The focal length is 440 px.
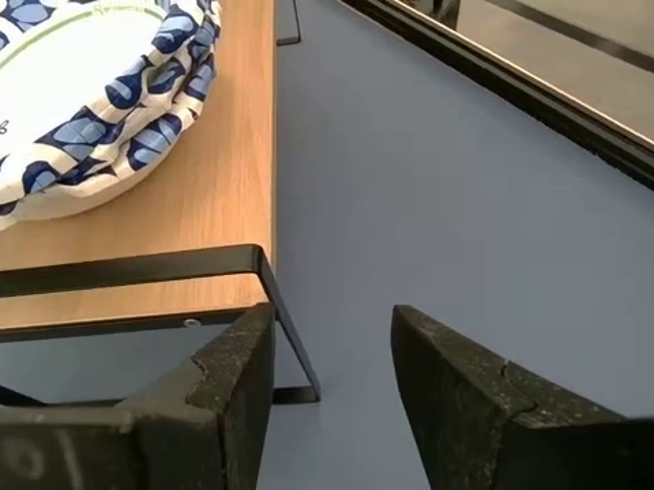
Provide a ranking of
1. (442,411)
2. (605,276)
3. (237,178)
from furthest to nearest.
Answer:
(605,276) → (237,178) → (442,411)

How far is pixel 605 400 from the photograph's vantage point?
0.290 metres

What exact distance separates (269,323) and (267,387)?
13 mm

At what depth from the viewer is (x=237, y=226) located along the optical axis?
0.586ft

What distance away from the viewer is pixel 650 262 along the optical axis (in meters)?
0.341

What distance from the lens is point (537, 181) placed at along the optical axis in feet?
1.283

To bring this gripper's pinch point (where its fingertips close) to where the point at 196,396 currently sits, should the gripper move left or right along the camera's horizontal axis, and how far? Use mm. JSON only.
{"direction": "left", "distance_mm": 21}

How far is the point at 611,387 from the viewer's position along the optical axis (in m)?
0.294

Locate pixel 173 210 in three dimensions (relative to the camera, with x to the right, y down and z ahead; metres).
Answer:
(-0.067, -0.015, 0.188)

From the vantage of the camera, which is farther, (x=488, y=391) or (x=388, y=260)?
(x=388, y=260)

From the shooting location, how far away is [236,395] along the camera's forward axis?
65 mm

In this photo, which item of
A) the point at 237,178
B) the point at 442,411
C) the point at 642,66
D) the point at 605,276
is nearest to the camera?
the point at 442,411

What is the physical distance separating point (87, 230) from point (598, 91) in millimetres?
1890

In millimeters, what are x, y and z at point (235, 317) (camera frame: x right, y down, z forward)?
(-38, 30, 180)

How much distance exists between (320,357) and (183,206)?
17.2cm

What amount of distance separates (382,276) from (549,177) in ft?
0.566

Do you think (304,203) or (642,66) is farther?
(642,66)

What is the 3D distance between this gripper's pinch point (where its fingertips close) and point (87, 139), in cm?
10.7

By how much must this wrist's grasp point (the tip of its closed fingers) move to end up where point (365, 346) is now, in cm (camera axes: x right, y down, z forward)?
(2.5, 5.3, 21.1)

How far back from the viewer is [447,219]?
0.376 metres

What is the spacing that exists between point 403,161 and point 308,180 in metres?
0.089

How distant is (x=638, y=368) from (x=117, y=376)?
0.358m

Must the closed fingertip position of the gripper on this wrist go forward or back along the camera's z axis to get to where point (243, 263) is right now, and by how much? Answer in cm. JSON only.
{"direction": "forward", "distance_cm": 4.1}

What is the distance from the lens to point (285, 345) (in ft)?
1.063

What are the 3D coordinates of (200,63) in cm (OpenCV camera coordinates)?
(-5.1, -7.3, 17.7)

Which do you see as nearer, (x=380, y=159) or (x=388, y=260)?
(x=388, y=260)

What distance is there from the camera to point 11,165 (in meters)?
0.134
